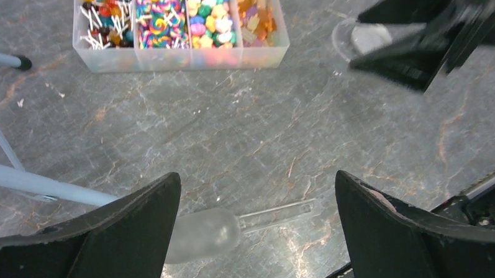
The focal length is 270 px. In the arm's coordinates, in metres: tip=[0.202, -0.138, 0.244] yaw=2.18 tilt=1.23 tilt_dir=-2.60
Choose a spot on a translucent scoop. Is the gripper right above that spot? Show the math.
Translucent scoop: at (208, 229)
Where the gripper would land: (224, 213)
Gap right in the image ≈ -0.018 m
Gap up in the image ≈ -0.021 m
Image right, in the arm's axes = (cos(yaw), sin(yaw)) = (cos(2.18), sin(2.18)) = (-0.572, 0.820)
Image up, in the arm's axes = (-sin(yaw), cos(yaw)) = (-0.820, -0.572)
Move = gap right × image right + gap up × image up = -0.018 × (-0.572, 0.820) + (-0.021) × (-0.820, -0.572) = (0.028, -0.003) m
New position = tip + move = (0.202, -0.138) + (0.028, -0.003) = (0.230, -0.141) m
Distance to move = √(0.028² + (-0.003)²) = 0.028 m
Lined up (within 0.02 m)? 0.028 ≥ 0.02, so no
